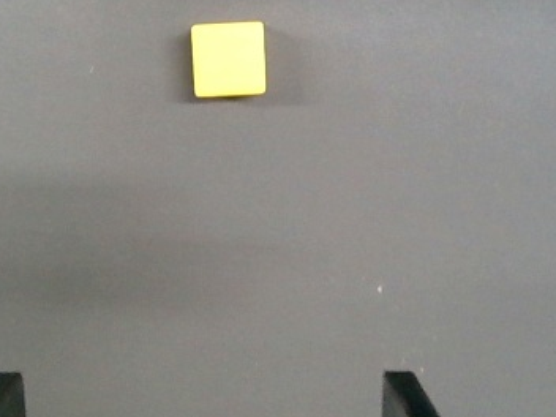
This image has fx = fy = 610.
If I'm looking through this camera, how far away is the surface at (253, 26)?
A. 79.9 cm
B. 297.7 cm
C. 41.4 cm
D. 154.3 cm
C.
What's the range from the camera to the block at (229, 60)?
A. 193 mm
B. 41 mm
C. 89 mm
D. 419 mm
D.
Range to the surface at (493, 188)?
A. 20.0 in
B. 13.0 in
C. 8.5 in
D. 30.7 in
A.
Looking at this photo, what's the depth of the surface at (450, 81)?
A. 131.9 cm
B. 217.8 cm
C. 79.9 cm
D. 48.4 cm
D.
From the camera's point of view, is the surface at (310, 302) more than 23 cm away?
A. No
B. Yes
B.
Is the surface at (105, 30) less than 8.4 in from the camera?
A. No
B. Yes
A.
